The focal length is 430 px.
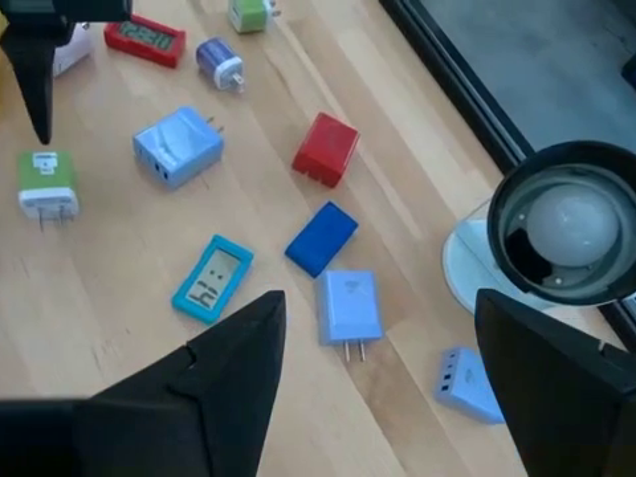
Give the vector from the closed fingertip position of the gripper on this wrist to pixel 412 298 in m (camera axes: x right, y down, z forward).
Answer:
(0.069, 0.037, 0.280)

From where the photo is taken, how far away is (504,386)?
0.292 ft

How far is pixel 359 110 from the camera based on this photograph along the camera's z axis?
0.460 m

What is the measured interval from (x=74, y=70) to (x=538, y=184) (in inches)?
15.29

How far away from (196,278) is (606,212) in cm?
29.3

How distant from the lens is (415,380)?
0.358m

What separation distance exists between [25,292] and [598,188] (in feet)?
1.302

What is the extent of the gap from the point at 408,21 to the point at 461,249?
0.303 m

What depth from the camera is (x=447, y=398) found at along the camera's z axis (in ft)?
1.130

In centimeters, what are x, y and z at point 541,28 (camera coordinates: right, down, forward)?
(122.4, -115.1, 226.0)

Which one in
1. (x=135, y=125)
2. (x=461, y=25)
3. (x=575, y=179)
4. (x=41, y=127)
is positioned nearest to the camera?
(x=41, y=127)

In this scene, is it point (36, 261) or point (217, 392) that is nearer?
point (217, 392)

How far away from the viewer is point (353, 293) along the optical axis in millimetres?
343

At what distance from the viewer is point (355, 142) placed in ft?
1.336

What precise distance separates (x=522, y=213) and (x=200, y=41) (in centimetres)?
34.4

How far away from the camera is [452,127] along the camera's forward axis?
0.494 m

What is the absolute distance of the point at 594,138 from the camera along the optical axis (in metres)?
2.023

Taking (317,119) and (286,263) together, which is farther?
(317,119)

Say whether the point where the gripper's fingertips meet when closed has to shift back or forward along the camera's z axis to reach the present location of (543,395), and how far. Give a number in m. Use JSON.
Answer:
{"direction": "back", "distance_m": 0.034}

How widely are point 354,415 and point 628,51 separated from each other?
3092 mm

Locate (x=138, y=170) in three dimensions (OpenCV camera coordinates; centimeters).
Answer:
(-14.6, -5.6, 36.0)

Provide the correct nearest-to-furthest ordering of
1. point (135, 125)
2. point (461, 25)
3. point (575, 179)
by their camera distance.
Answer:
point (575, 179) → point (135, 125) → point (461, 25)

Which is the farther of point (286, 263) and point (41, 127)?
point (286, 263)

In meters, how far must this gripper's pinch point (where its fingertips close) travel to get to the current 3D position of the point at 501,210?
0.220

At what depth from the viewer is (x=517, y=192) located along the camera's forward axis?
0.295 meters

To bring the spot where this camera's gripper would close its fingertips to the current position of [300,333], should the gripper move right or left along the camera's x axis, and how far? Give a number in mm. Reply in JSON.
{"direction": "left", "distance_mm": 31}

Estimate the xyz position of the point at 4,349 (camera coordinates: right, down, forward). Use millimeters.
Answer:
(-199, 71, 286)
